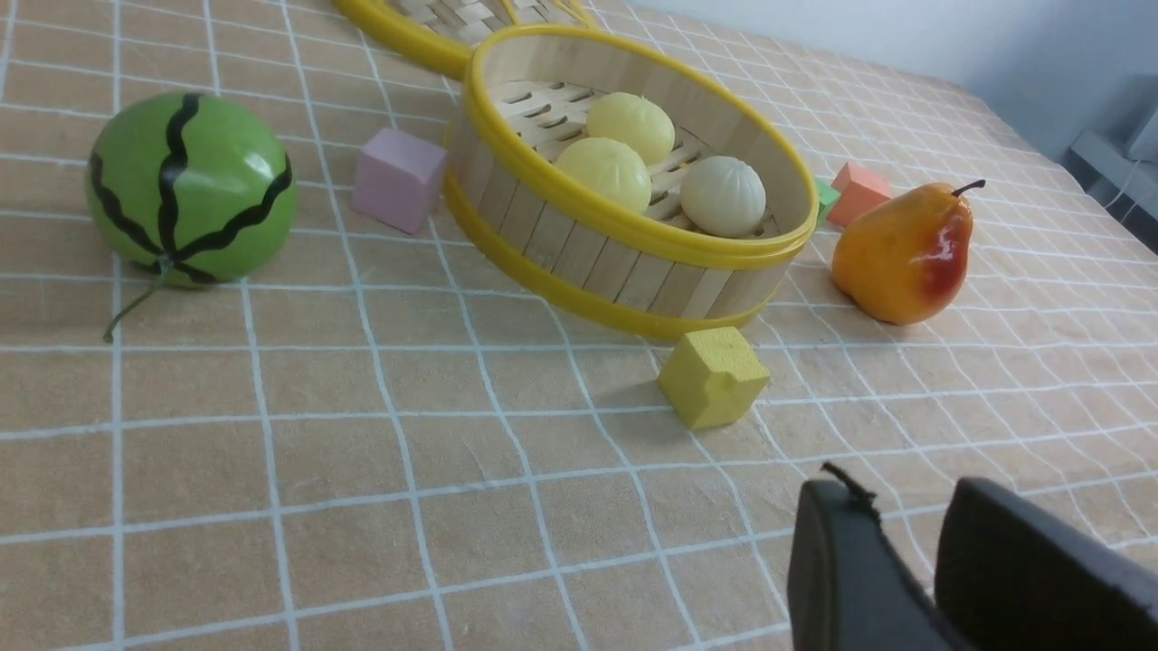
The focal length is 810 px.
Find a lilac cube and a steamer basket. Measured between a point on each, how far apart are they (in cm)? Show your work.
Lilac cube: at (400, 161), depth ≈ 40.6 cm
Steamer basket: at (657, 278), depth ≈ 41.5 cm
Difference in the image plane ≈ 14.1 cm
Depth difference = 41.5 − 40.6 = 0.9 cm
Straight-line distance = √(difference in the image plane² + depth difference²) = √(14.1² + 0.9²) = 14.1 cm
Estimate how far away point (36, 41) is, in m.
0.42
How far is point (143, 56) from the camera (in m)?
0.45
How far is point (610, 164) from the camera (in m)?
0.43
